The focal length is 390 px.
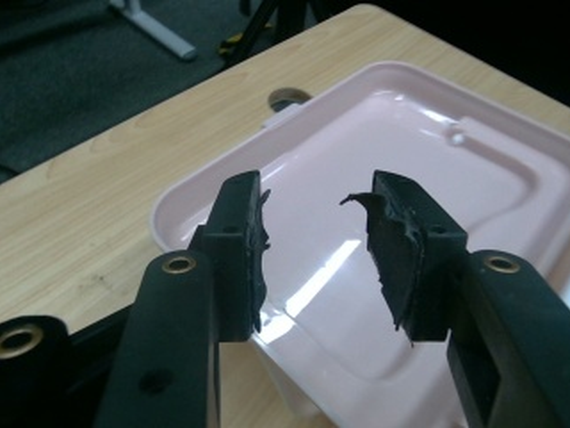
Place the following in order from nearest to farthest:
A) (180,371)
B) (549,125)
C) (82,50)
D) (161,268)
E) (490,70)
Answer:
1. (180,371)
2. (161,268)
3. (549,125)
4. (490,70)
5. (82,50)

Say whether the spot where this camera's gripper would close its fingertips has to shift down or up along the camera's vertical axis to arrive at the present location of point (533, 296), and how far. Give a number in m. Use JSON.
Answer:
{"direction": "down", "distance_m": 0.019}

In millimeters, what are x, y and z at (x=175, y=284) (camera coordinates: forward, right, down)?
(70, -20, 13)

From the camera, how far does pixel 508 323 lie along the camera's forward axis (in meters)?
0.06

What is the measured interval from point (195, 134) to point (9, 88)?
4.408 feet

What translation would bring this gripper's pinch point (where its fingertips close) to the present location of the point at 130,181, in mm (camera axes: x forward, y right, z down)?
(226, -139, -24)

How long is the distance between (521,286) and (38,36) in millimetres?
1914

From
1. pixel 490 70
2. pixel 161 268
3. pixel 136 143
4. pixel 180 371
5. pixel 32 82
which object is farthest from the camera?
pixel 32 82

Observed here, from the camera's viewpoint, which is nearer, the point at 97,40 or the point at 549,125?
the point at 549,125

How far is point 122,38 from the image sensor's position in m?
1.57

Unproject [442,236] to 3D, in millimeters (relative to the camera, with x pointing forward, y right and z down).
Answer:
(80, 33, 5)

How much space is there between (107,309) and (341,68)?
1.192 feet

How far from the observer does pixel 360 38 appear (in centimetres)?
50.8

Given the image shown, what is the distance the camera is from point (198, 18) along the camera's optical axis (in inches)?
67.05

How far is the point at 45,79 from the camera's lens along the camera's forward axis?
54.56 inches

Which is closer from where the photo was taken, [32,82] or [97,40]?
[32,82]

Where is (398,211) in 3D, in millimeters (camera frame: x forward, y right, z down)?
(95, 28, -1)

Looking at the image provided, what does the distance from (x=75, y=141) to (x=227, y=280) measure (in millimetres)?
1344

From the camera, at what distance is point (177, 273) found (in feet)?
0.24

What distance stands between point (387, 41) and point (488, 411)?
52.4 cm

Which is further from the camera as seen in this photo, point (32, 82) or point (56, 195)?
point (32, 82)

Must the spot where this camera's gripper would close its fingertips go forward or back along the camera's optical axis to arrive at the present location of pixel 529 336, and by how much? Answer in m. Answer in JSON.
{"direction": "back", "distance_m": 0.051}

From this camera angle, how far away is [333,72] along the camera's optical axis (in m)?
0.46

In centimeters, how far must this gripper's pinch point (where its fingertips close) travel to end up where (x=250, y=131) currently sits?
29.2

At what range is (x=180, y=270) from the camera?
0.07 metres

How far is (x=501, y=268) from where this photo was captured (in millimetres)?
74

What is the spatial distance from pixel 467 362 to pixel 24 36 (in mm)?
1929
